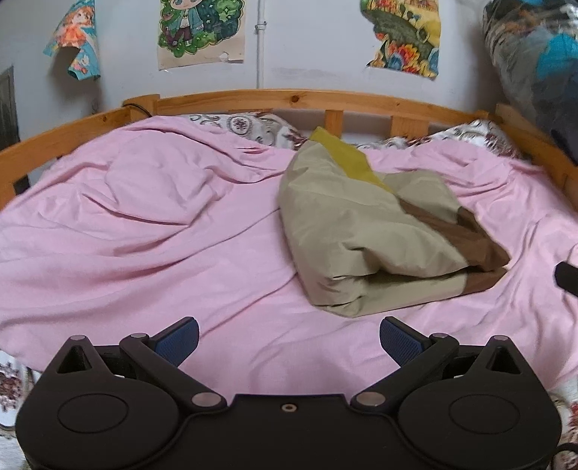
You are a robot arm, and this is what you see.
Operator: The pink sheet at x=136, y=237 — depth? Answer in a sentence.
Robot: I'd say 301 mm.
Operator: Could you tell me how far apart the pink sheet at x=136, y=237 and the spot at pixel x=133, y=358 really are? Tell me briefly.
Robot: Close to 272 mm.
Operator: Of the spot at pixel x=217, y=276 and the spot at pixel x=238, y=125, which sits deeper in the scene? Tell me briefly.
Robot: Probably the spot at pixel x=238, y=125.
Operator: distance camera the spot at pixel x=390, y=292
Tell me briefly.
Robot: 298 mm.
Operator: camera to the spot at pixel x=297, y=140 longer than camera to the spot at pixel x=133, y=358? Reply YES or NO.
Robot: YES
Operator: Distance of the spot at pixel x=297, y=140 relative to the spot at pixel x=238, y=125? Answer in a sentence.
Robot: The distance is about 153 mm.
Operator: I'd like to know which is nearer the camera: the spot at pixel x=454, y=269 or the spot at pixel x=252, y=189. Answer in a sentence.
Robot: That's the spot at pixel x=454, y=269.
